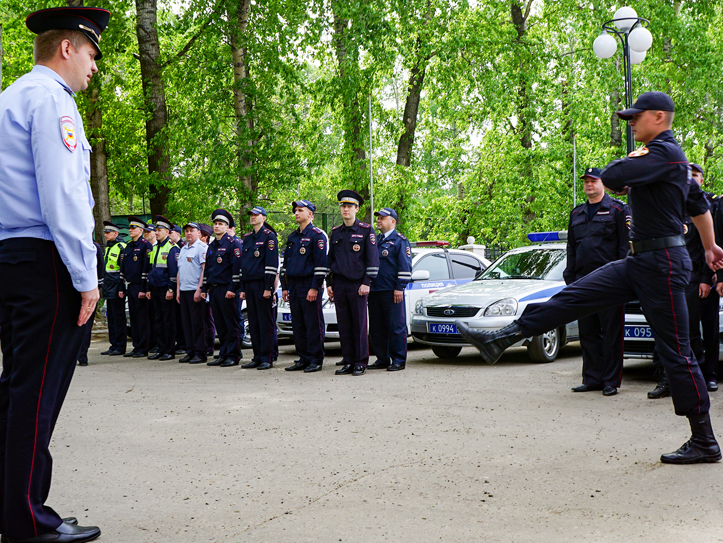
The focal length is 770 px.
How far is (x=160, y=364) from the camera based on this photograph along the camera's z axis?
11.0 metres

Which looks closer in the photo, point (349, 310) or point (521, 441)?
point (521, 441)

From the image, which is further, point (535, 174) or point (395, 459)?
point (535, 174)

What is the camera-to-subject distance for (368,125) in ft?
66.7

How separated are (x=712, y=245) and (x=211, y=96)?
1537cm

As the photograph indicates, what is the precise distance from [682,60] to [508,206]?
7831mm

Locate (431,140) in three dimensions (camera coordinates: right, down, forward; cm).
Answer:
(278, -523, 3068)

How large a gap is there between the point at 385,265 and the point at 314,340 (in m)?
1.34

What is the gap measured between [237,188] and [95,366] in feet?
26.3

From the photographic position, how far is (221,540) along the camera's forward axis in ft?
11.1

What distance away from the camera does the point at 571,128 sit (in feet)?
91.4

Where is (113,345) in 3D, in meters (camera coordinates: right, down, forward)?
(-4.10, 1.22, 12.73)

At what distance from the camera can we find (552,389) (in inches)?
305

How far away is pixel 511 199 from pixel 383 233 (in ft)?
61.5

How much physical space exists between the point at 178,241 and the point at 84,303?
9.32 m

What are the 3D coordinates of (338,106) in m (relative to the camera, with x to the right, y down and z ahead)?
(-0.61, -4.36, 20.35)

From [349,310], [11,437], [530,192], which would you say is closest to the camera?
[11,437]

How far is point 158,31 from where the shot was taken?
64.6ft

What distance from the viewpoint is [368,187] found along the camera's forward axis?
21.0 metres

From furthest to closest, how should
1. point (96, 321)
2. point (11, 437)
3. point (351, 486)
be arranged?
1. point (96, 321)
2. point (351, 486)
3. point (11, 437)

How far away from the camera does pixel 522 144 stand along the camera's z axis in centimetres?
2871

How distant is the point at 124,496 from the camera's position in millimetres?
4118

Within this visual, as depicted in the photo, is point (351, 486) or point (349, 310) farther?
point (349, 310)
